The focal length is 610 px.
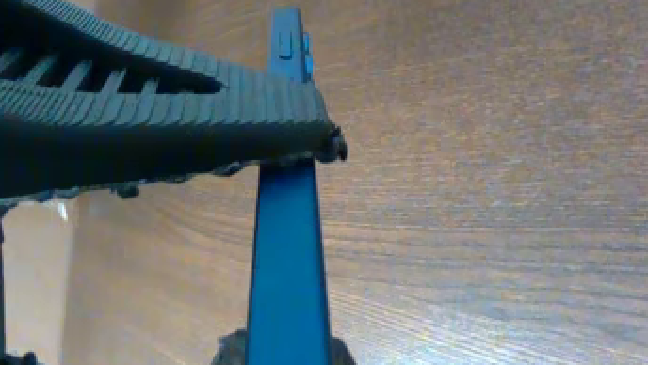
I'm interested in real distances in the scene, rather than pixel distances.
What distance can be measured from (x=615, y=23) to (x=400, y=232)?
5.53 inches

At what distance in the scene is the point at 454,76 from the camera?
0.970 feet

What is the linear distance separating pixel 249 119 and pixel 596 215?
19.6 centimetres

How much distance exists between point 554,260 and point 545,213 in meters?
0.019

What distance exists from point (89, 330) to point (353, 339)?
471 mm

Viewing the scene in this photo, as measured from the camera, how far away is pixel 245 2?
0.471 m

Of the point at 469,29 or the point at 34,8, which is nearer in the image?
the point at 34,8

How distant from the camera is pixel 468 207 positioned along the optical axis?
0.284 metres

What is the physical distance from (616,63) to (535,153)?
47 mm

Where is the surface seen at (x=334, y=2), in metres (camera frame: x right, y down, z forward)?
(0.006, -0.113, 0.379)

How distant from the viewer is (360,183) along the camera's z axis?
1.132 feet

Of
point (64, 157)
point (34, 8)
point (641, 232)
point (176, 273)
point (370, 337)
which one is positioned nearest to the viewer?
point (64, 157)

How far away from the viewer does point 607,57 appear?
0.235 m

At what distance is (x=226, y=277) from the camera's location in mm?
457

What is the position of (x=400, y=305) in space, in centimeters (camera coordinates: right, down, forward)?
(3.8, 6.2, 31.4)

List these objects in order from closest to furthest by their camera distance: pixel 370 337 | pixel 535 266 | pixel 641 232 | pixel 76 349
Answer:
pixel 641 232, pixel 535 266, pixel 370 337, pixel 76 349

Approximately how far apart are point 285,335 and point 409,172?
248mm

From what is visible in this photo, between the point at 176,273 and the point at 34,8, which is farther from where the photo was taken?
the point at 176,273

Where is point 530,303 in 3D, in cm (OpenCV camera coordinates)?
(8.4, 4.9, 25.5)

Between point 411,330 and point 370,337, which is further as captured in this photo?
point 370,337

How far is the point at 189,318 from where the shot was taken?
1.642ft

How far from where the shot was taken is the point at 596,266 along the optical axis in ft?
0.766

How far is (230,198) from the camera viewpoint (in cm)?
46.2
